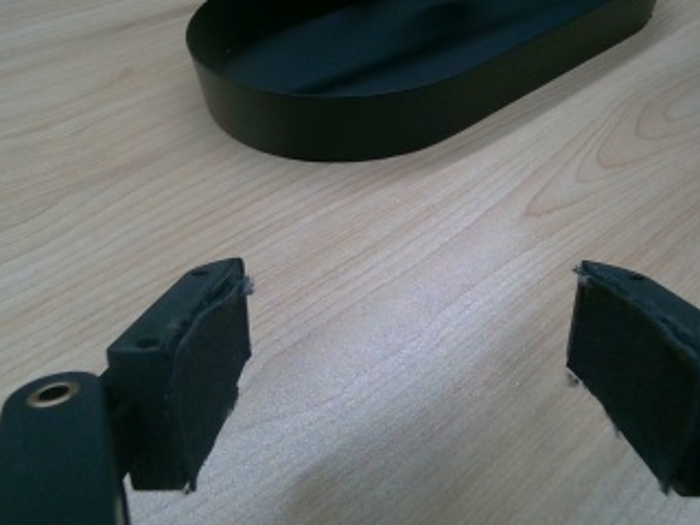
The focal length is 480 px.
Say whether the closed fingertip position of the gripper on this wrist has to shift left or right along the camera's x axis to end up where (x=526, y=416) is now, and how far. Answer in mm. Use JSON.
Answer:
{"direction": "right", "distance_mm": 35}

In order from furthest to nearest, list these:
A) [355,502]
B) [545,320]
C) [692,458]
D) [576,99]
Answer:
1. [576,99]
2. [545,320]
3. [355,502]
4. [692,458]

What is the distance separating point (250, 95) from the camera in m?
0.192

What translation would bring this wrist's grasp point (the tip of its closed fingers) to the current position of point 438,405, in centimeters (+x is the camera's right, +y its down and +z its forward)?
(1.2, 3.3, 1.9)

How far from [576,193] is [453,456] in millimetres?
116

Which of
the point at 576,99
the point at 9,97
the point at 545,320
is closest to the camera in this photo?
the point at 545,320

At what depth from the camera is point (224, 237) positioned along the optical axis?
18.0 cm

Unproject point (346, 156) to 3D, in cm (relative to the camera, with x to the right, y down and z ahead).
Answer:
(-0.1, -4.5, 20.2)

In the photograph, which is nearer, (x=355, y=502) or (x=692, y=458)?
(x=692, y=458)

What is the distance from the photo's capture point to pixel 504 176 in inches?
7.60

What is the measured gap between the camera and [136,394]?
68mm

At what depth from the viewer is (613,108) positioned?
0.720 ft

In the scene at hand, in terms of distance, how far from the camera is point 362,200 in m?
0.189

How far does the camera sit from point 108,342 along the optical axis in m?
0.153

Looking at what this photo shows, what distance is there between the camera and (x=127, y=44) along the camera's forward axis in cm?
29.3

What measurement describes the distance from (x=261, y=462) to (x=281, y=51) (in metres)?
0.225

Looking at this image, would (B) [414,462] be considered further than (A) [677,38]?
No

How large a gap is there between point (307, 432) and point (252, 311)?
0.045 metres

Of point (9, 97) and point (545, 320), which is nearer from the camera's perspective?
point (545, 320)

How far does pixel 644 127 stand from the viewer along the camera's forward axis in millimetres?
208

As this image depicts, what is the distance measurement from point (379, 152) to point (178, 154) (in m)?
0.091

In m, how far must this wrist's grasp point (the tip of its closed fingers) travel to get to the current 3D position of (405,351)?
0.037

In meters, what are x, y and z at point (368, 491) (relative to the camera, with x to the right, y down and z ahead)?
(0.005, 0.057, 0.119)

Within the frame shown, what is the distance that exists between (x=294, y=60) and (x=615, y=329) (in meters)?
0.231

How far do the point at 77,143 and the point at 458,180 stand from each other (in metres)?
0.177

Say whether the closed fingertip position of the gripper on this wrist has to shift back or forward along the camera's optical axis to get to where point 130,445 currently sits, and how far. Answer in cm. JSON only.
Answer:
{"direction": "back", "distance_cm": 4.4}

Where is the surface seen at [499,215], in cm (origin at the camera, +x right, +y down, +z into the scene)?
(5.7, -1.8, 17.8)
